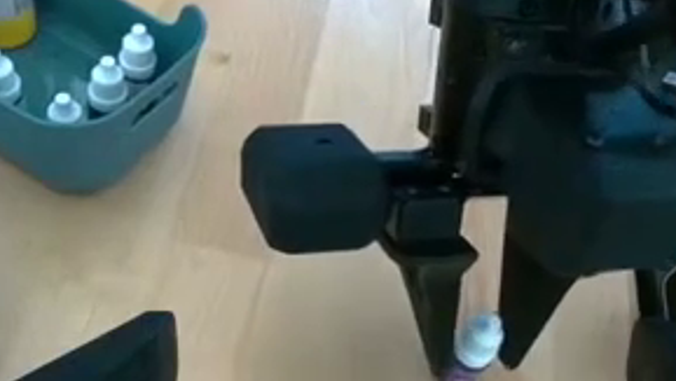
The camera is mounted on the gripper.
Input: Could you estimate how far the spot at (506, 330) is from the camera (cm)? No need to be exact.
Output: Close to 32cm.
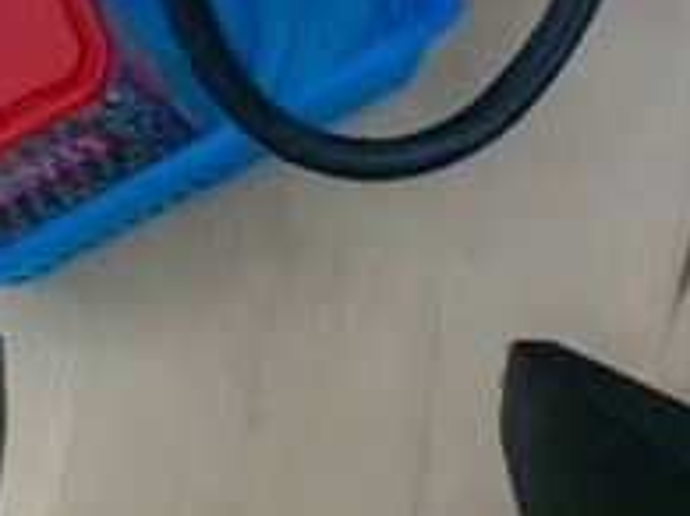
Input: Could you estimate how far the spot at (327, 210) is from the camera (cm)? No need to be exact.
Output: Close to 30cm.
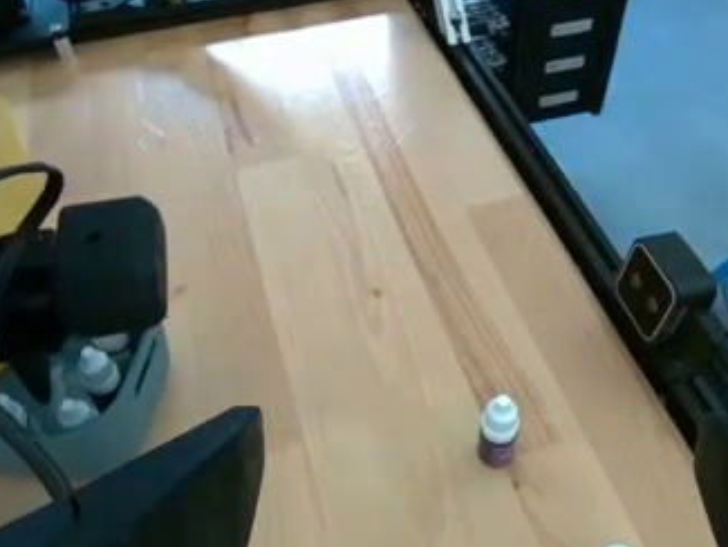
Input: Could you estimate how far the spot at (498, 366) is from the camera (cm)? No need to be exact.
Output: Close to 40cm.
